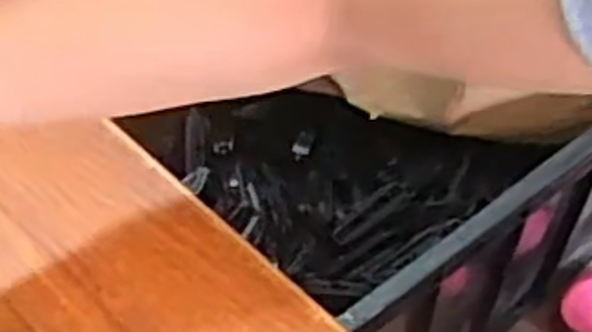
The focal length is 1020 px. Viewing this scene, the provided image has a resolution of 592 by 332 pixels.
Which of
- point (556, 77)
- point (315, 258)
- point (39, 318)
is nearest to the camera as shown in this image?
point (556, 77)

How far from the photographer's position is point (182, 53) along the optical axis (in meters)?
0.369

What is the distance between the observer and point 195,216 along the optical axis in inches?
17.53

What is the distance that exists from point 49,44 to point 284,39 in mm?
83

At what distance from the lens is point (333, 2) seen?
0.360 metres

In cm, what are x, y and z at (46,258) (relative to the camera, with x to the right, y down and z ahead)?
(-10.9, 4.0, 43.7)

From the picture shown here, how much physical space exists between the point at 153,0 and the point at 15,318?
148mm

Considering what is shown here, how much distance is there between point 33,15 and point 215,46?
6.5cm

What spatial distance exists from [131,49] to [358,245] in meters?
0.514

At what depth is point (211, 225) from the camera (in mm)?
444

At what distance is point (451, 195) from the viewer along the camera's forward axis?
2.981ft

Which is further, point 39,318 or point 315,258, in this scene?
point 315,258

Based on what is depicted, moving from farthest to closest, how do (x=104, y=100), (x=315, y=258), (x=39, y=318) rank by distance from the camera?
(x=315, y=258) → (x=39, y=318) → (x=104, y=100)

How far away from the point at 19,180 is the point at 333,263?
429 mm

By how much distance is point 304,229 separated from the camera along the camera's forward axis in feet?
2.876

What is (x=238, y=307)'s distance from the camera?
42.0 cm

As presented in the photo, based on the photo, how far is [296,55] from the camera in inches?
14.76

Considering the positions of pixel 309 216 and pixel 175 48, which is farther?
pixel 309 216

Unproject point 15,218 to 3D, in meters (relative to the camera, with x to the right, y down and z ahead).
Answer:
(-0.125, 0.023, 0.448)

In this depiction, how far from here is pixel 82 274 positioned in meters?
0.428

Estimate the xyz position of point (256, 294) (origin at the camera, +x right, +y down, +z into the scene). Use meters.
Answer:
(-0.017, 0.054, 0.426)

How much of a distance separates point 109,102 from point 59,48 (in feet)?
0.105
